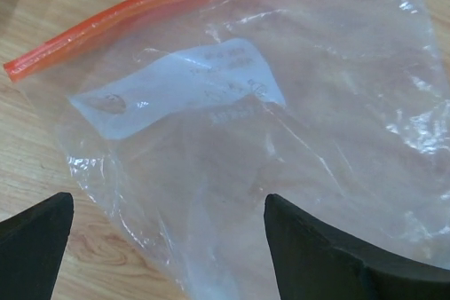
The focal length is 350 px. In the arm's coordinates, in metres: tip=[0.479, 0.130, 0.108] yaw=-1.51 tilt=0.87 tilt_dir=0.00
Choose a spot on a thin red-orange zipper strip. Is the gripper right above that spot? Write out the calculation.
Thin red-orange zipper strip: at (89, 35)
Where the gripper would land: (163, 185)
Offset right in the image ≈ -0.045 m
Offset up in the image ≈ 0.093 m
Image right, in the arm's axes = (cos(yaw), sin(yaw)) = (cos(-1.51), sin(-1.51)) = (0.061, -0.998)
Image up, in the arm's axes = (-sin(yaw), cos(yaw)) = (0.998, 0.061)
Move = offset right * image right + offset up * image up = -0.045 * (0.061, -0.998) + 0.093 * (0.998, 0.061) = (0.090, 0.051) m
Goal = tip + move = (0.479, 0.130) + (0.090, 0.051) = (0.569, 0.181) m
Distance to move = sqrt(0.090^2 + 0.051^2) = 0.103 m
Lined up (within 0.02 m)? 0.103 >= 0.02, so no
